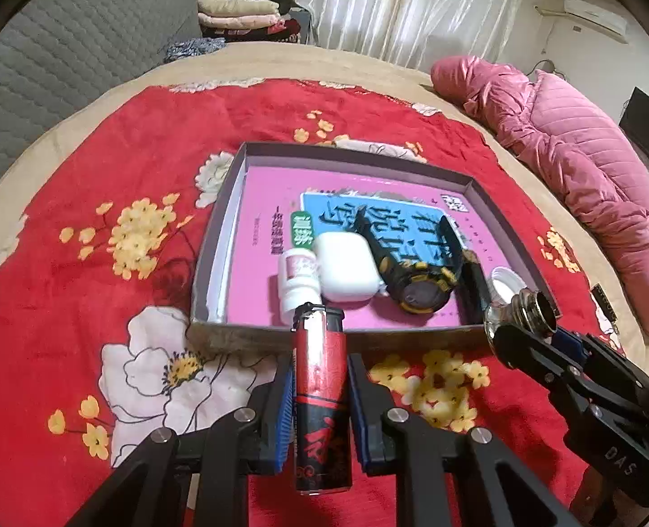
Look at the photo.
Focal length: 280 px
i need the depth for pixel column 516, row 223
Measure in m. About 0.343 m.
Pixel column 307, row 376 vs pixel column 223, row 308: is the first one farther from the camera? Nope.
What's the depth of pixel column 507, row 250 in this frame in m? About 0.267 m.
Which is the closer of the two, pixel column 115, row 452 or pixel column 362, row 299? Pixel column 115, row 452.
